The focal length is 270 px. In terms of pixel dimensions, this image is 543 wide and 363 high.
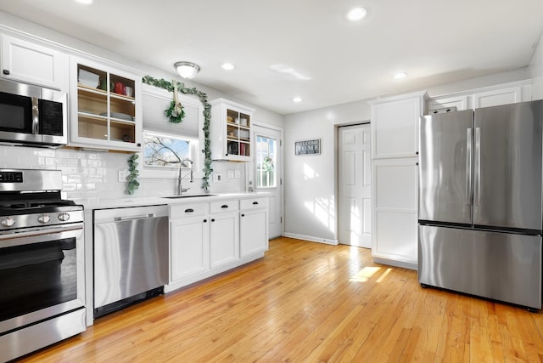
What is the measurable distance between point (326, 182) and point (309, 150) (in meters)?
0.72

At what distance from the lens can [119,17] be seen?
2.28 metres

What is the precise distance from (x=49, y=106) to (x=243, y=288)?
2.43 metres

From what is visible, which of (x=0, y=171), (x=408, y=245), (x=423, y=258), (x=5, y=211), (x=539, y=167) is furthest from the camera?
(x=408, y=245)

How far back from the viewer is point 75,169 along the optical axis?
2557mm

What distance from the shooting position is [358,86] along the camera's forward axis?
394cm

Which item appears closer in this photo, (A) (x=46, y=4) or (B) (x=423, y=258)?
(A) (x=46, y=4)

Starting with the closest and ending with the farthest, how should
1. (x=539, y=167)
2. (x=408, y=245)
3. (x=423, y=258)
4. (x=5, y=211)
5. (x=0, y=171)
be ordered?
(x=5, y=211) < (x=0, y=171) < (x=539, y=167) < (x=423, y=258) < (x=408, y=245)

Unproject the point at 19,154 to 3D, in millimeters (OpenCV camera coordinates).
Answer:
(-2111, -227, 2248)

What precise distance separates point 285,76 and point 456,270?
2981 millimetres

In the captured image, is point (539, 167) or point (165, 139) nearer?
point (539, 167)

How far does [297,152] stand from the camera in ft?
17.7

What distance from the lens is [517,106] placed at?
248 cm

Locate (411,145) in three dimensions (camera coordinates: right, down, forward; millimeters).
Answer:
(1794, -458, 3455)

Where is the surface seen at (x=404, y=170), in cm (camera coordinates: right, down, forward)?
(174, -14, 352)

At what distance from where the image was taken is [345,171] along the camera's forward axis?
192 inches

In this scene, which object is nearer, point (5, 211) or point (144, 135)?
point (5, 211)

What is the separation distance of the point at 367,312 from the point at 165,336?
5.55 ft

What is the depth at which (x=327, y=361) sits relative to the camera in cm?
174

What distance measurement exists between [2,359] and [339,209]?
444 centimetres

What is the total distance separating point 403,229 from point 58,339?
3666 mm

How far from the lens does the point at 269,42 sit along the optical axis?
8.77 feet

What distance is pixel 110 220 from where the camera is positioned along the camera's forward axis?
7.43ft
